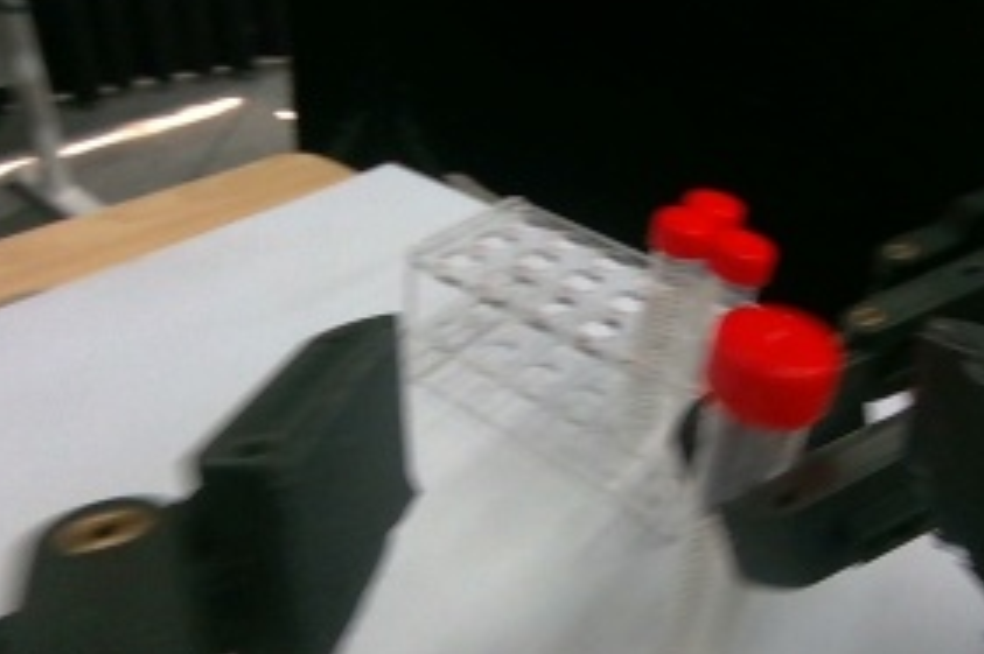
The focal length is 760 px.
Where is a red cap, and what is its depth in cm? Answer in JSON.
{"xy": [775, 365], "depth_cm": 12.0}
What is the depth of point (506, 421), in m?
0.351
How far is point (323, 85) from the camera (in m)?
1.417
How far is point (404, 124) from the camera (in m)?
1.490
